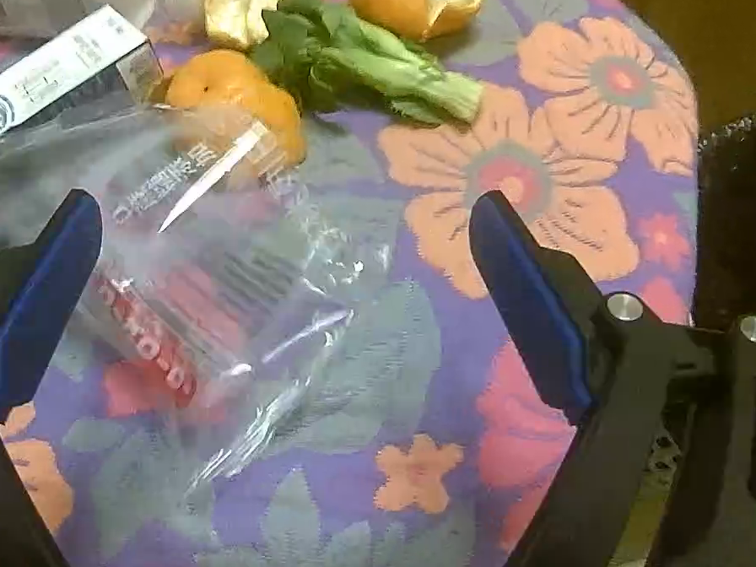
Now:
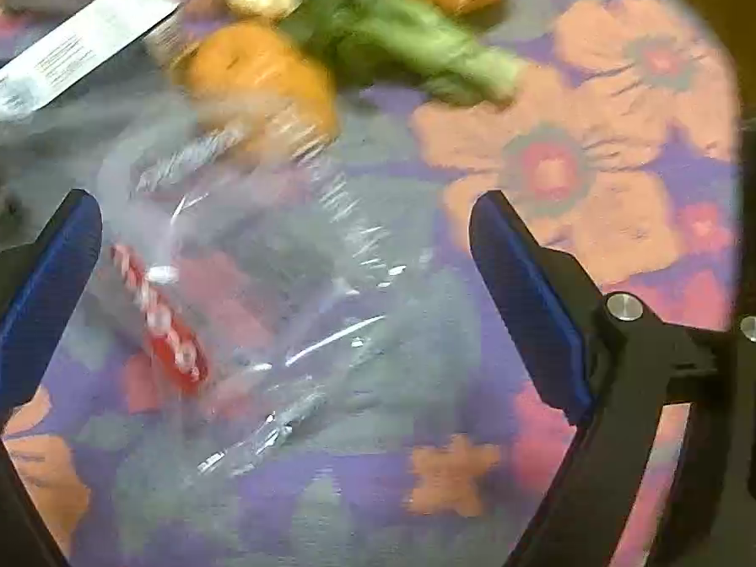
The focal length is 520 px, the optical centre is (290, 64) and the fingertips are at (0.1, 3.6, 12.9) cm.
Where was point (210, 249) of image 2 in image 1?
[184, 262]
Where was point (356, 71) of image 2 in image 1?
[323, 95]
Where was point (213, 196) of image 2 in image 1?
[186, 213]
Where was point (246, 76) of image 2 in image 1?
[220, 100]
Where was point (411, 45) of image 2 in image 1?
[377, 70]
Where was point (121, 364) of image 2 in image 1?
[101, 372]
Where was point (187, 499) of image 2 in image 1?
[166, 499]
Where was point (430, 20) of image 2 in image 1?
[396, 46]
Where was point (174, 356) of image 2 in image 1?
[156, 362]
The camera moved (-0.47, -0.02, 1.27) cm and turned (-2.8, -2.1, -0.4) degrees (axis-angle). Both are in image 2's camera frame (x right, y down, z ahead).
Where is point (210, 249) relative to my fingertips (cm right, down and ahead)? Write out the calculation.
In image 1: (184, 262)
Lens distortion: too large to triangulate
Estimated depth ≈ 19.1 cm
Right of the camera ≈ -3.1 cm
Down from the camera ≈ 7.2 cm
From the fingertips = (right, down, depth) - fingertips = (-3.1, 7.2, 19.1) - (0.1, 3.6, 12.9) = (-3.2, 3.6, 6.2) cm
Between the fingers? no
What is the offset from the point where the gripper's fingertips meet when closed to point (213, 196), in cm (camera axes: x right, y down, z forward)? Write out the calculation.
In image 1: (186, 213)
Lens distortion: too large to triangulate
Estimated depth ≈ 20.9 cm
Right of the camera ≈ -3.2 cm
Down from the camera ≈ 5.5 cm
From the fingertips = (right, down, depth) - fingertips = (-3.2, 5.5, 20.9) - (0.1, 3.6, 12.9) = (-3.3, 1.9, 8.0) cm
Between the fingers? no
